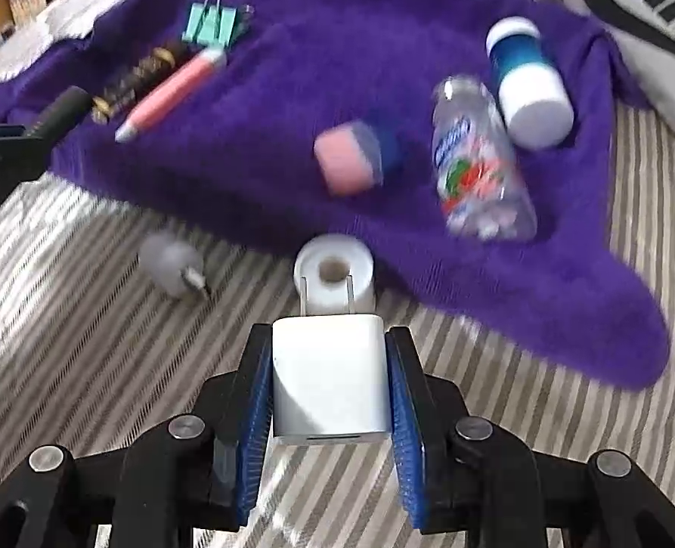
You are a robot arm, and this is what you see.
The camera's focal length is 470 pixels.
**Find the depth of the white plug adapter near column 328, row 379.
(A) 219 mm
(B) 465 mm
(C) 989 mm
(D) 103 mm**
(D) 103 mm

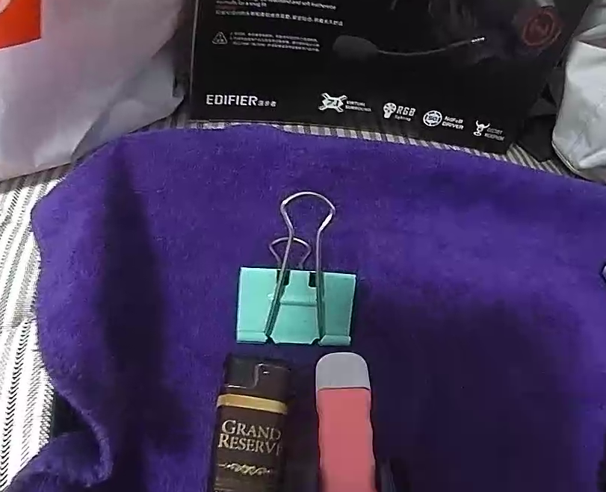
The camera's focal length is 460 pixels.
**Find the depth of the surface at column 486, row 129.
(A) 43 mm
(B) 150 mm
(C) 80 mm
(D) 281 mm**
(D) 281 mm

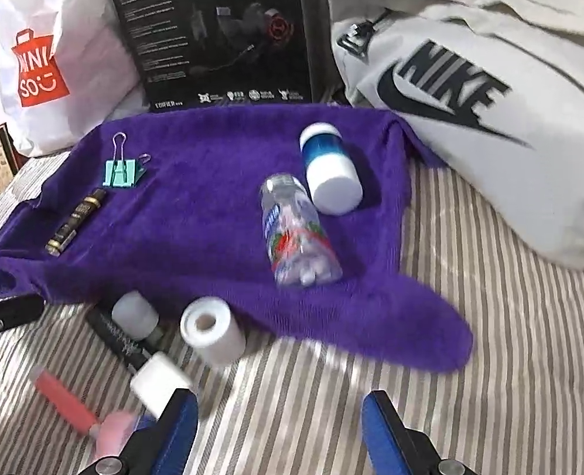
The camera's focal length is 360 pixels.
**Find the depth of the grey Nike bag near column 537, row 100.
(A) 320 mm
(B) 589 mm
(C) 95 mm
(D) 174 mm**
(D) 174 mm

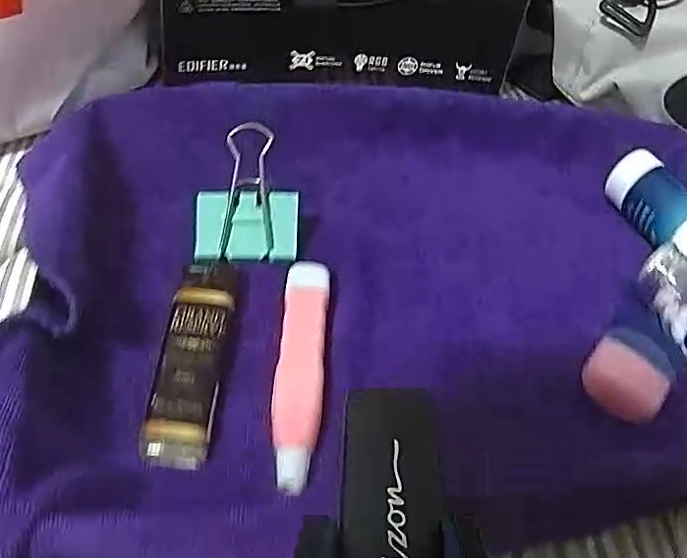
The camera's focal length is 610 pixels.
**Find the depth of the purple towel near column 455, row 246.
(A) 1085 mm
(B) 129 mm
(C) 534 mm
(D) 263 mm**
(D) 263 mm

